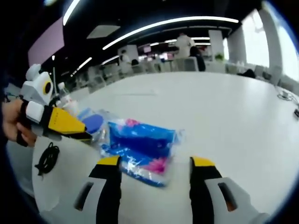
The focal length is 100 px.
Depth of the spot at (146, 117) from the viewer (centimeters)? No need to be exact. Write numbers in words.
=> twenty-five centimetres
How far does the camera sit from the spot at (166, 127) (centimeters)? No need to be exact. Write numbers in words.
=> twenty centimetres
Give the depth of the spot at (238, 139) relative to the camera. Answer in centimeters. No need to be exact. Write numbers in words.
=> thirteen centimetres
From the camera's point of view, how much farther is the spot at (75, 76) than the spot at (94, 155) (centimeters)? No need to be exact. Write numbers in words.
=> three hundred thirty-four centimetres
what depth is the spot at (202, 152) at
Answer in centimeters. No need to be exact. Write numbers in words.
=> thirteen centimetres
How far is the spot at (223, 117) from me, looking through this camera (centimeters)? No need to be exact. Write numbers in words.
=> nineteen centimetres
Compute the norm of the vector from the spot at (202, 152) to the spot at (94, 155). Answer in centimeters. No need to be exact. Write numbers in words.
=> twenty centimetres
